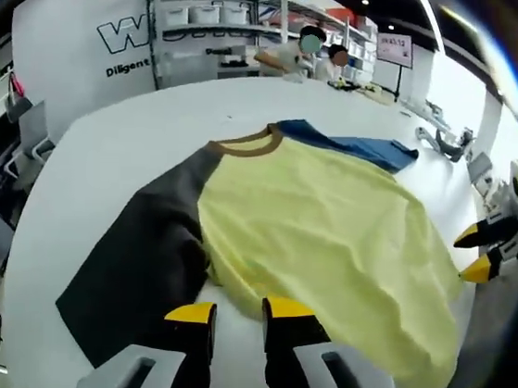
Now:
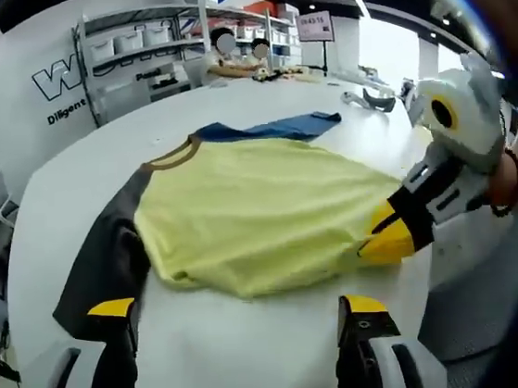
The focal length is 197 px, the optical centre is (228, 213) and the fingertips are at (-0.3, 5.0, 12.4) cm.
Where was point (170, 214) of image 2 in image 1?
[240, 213]
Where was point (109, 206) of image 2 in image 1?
[160, 181]
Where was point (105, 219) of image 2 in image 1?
[151, 196]
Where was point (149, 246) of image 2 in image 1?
[211, 246]
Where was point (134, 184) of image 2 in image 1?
[198, 164]
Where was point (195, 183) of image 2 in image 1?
[273, 184]
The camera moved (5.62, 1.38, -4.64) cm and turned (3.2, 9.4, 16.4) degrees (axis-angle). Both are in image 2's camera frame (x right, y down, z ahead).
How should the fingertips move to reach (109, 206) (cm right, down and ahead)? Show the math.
In image 1: (160, 181)
Lens distortion: large, but it has little effect on this depth
With the camera's turn undone = (160, 181) rotated by (-3.2, -9.4, -16.4) degrees = (117, 217)
Disparity in y = 217 - 206 = 11 px
Pixels from centre = 217 - 213 = 4 px
Depth = (focal length · move down - pixels from centre · move ahead) / disparity = (197 · 1.38 - 4 · (-4.64)) / 11 = (271.86 - (-18.56)) / 11 = 290.42 / 11 = 26.4 cm
Right of the camera ≈ -18.2 cm
Down from the camera ≈ -1.1 cm
Offset = (right, down, depth) - fingertips = (-18.2, -1.1, 26.4) - (-0.3, 5.0, 12.4) = (-17.9, -6.1, 14.0) cm
Between the fingers? no
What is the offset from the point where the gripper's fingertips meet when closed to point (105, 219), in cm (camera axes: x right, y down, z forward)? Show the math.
In image 1: (151, 196)
Lens distortion: large, but it has little effect on this depth
With the camera's turn undone = (151, 196) rotated by (-3.2, -9.4, -16.4) degrees = (111, 235)
Disparity in y = 235 - 219 = 16 px
Pixels from centre = 235 - 213 = 22 px
Depth = (focal length · move down - pixels from centre · move ahead) / disparity = (197 · 1.38 - 22 · (-4.64)) / 16 = (271.86 - (-102.08)) / 16 = 373.94 / 16 = 23.4 cm
Right of the camera ≈ -17.0 cm
Down from the camera ≈ 0.8 cm
Offset = (right, down, depth) - fingertips = (-17.0, 0.8, 23.4) - (-0.3, 5.0, 12.4) = (-16.7, -4.2, 11.0) cm
Between the fingers? no
